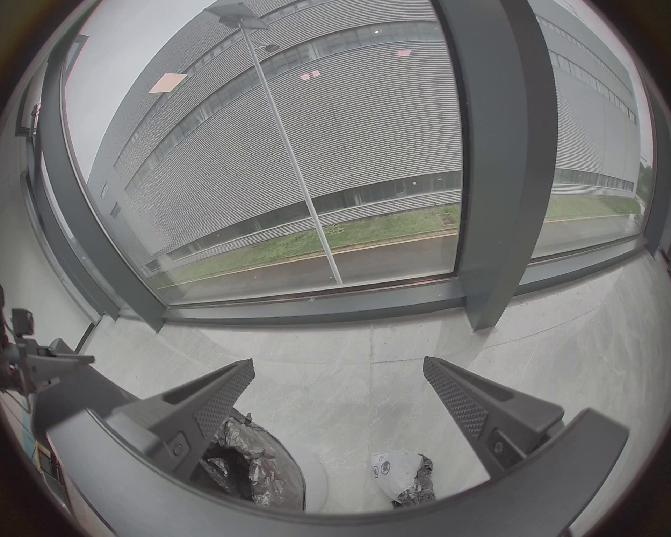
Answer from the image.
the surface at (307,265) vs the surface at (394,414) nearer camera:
surface at (394,414)
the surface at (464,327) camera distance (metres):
0.392
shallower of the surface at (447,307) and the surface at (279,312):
surface at (447,307)
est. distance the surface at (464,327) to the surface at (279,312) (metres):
0.533
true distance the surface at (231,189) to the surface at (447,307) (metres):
0.635
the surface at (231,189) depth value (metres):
0.397
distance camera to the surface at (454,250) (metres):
0.426
